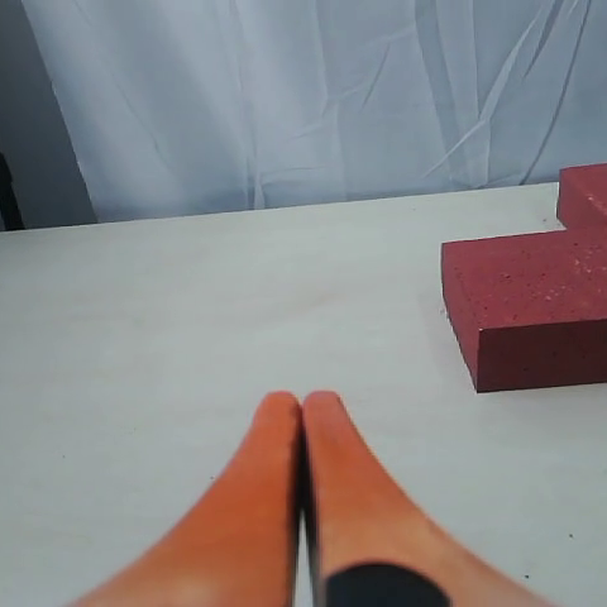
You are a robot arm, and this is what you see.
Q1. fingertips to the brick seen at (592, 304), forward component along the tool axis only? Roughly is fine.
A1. 26 cm

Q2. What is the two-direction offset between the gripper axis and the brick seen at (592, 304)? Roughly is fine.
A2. right by 18 cm / down by 8 cm

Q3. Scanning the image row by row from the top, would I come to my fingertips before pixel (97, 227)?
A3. no

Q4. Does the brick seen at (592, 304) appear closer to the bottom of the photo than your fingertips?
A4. no

